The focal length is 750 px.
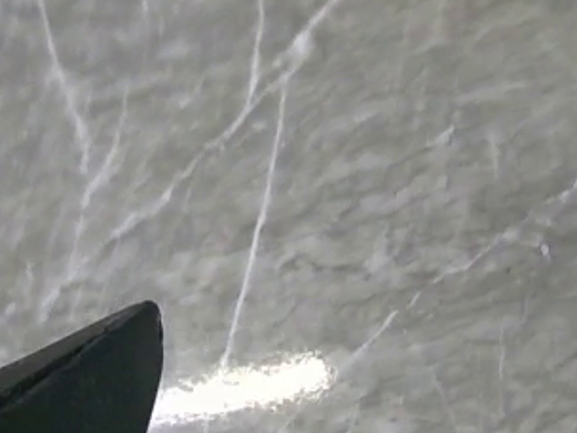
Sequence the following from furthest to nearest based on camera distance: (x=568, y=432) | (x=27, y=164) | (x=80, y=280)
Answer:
(x=27, y=164), (x=80, y=280), (x=568, y=432)

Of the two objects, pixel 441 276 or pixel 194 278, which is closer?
pixel 441 276

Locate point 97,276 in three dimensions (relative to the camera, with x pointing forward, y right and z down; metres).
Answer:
(0.436, -0.105, 0.034)

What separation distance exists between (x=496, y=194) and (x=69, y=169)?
24.9cm

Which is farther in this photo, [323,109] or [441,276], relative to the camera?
[323,109]

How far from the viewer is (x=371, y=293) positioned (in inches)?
15.35

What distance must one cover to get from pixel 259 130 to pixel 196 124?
0.038m

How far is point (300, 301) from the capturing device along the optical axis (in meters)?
0.399

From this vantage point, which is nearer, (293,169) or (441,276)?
(441,276)

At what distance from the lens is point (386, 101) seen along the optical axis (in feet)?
1.376

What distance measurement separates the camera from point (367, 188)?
40.8cm

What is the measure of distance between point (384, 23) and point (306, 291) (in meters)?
0.163

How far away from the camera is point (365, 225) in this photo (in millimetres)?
402

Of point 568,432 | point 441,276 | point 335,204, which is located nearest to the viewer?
point 568,432

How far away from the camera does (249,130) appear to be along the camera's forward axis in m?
0.437

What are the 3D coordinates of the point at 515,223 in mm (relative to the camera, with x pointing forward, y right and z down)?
(380, 119, 3)

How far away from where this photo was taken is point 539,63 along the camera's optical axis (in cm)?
40.1

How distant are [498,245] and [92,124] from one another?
0.250 metres

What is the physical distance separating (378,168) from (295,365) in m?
0.115

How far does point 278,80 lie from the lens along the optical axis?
17.39 inches

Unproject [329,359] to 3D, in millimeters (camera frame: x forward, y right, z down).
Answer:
(386, 22, 74)

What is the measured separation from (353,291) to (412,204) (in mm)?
57

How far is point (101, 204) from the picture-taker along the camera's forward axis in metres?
0.448
